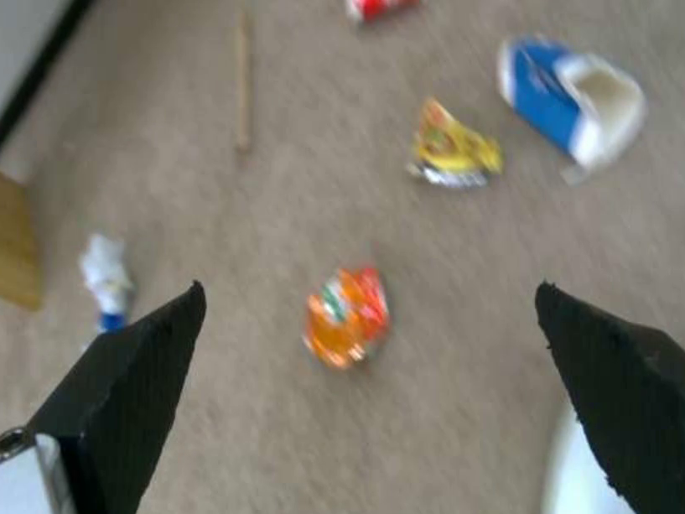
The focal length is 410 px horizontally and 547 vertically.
The true width of the orange wrapper is 90 mm.
The orange wrapper is at a depth of 431 mm.
